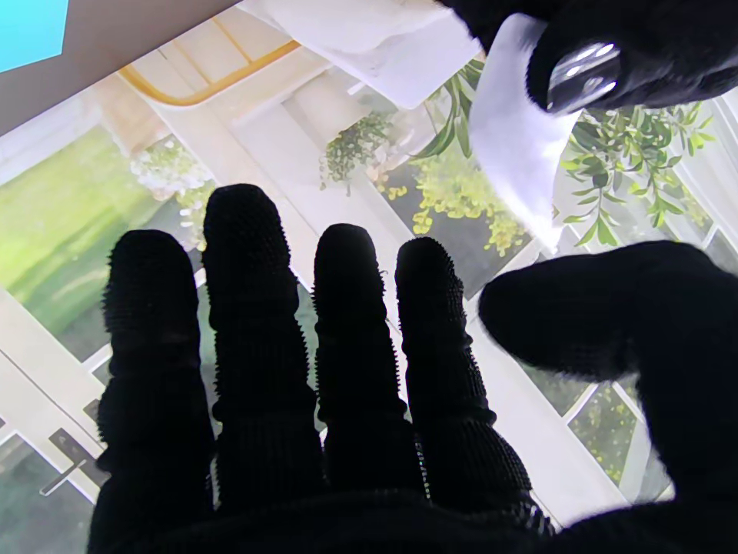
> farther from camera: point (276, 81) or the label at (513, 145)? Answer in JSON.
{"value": "point (276, 81)"}
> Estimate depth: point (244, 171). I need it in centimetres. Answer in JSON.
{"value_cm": 43.0}
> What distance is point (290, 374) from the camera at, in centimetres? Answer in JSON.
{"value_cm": 9.5}
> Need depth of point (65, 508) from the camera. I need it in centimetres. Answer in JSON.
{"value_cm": 37.5}
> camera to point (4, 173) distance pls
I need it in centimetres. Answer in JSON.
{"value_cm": 36.4}
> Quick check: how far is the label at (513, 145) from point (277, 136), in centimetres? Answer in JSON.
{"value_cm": 38.3}
